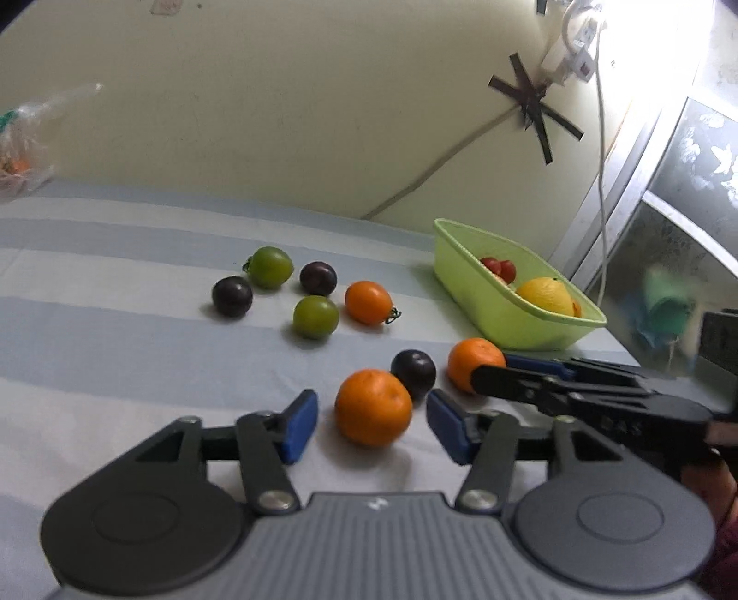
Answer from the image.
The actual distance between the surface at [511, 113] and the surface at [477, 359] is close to 40 cm.
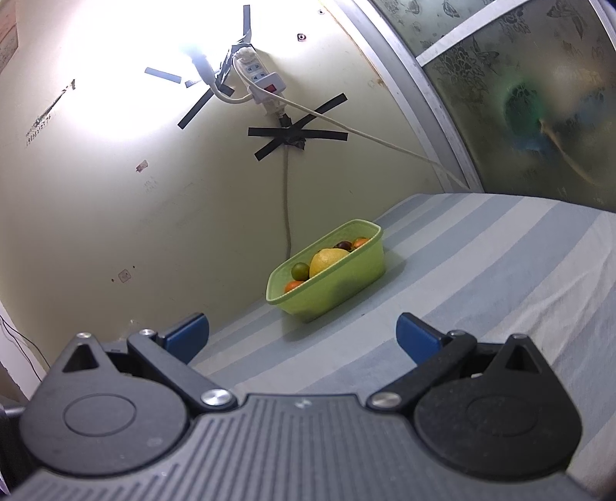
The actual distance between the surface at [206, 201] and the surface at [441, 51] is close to 56 cm.
